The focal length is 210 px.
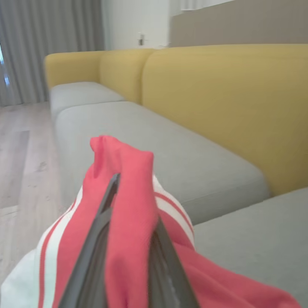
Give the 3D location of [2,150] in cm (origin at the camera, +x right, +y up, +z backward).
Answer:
(-120.2, 3.2, -151.9)

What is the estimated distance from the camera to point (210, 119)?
922 millimetres

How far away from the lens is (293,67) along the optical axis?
630 mm

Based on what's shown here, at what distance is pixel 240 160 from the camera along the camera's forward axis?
72.0cm

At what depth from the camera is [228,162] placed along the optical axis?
0.69 metres

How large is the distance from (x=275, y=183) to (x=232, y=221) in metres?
0.36

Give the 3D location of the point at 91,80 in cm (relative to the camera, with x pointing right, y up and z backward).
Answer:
(-74.2, 88.1, -245.6)

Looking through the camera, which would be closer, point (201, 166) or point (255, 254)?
point (255, 254)

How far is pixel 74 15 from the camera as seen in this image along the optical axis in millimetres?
2897

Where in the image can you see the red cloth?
[131, 240]

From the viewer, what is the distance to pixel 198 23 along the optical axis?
137.0cm

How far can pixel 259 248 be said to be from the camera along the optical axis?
1.178 ft

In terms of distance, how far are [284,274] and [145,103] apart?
4.273ft

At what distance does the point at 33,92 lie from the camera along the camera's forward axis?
2985 millimetres

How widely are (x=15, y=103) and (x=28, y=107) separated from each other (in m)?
0.39

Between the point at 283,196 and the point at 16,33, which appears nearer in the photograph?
the point at 283,196

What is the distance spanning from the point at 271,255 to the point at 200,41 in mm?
1360

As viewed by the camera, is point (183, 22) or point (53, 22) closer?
point (183, 22)
